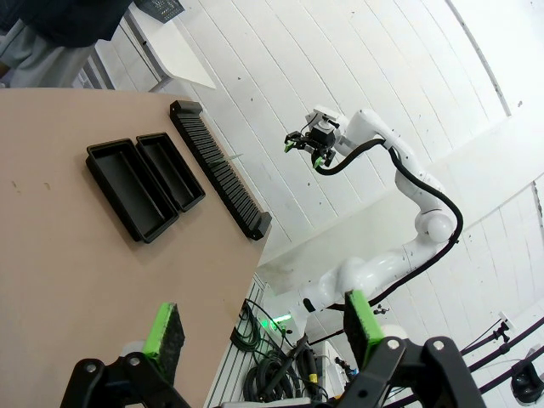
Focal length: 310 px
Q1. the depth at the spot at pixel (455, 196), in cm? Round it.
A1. Around 179 cm.

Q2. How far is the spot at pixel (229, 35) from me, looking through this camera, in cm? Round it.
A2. About 186 cm from the camera.

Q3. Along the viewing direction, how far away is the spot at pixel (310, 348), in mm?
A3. Depth: 1231 mm.

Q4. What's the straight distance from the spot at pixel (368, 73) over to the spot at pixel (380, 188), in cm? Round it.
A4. Approximately 75 cm.

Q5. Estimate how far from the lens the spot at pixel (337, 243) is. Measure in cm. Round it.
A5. Close to 202 cm.

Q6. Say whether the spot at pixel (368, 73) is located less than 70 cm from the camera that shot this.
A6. Nope

